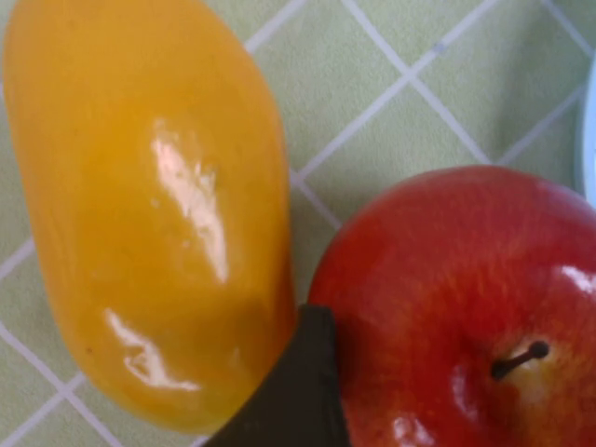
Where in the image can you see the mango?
(154, 206)

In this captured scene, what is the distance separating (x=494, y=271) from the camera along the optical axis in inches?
4.02

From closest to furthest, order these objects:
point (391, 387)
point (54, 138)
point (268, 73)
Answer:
1. point (391, 387)
2. point (54, 138)
3. point (268, 73)

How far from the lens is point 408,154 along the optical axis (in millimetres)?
176

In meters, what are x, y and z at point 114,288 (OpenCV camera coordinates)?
(-0.039, 0.013, 0.124)

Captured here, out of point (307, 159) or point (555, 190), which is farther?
point (307, 159)

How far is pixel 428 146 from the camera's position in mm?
172

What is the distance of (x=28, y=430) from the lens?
177 millimetres

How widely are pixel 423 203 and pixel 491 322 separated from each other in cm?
2.6

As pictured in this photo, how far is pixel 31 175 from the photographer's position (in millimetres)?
131

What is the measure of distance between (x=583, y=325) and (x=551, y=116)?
0.096 metres

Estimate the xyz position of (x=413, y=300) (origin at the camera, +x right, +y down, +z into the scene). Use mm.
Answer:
(22, 13, 104)

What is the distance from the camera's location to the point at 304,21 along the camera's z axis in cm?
17.6

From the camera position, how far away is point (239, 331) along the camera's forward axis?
12.7 centimetres

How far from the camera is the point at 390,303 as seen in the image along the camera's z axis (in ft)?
0.345

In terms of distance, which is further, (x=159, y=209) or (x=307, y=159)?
(x=307, y=159)

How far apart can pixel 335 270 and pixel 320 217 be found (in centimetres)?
6.2

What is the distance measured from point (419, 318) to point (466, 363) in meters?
0.011
